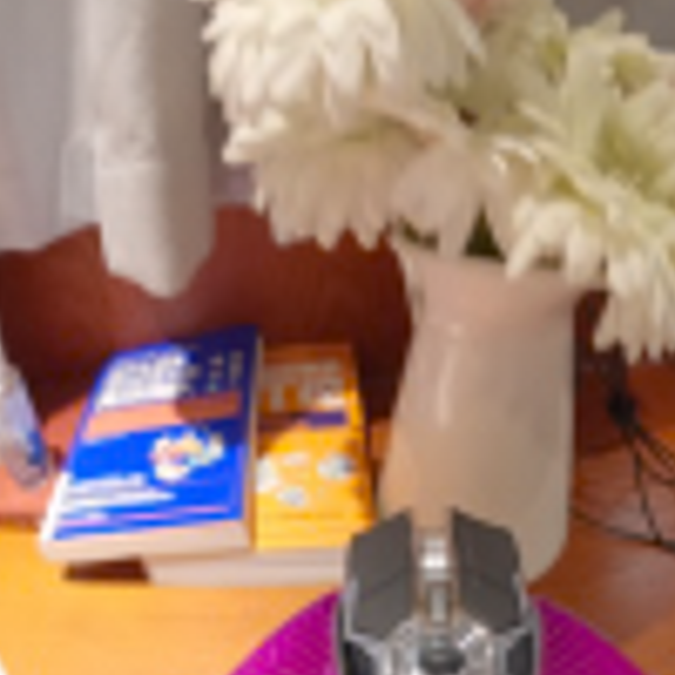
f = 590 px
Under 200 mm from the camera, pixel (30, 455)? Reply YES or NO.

NO

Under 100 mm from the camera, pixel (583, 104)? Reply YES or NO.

NO

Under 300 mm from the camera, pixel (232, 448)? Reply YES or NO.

NO

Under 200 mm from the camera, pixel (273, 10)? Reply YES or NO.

YES

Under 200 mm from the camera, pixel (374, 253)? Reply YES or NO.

NO

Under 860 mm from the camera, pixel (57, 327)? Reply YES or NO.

YES

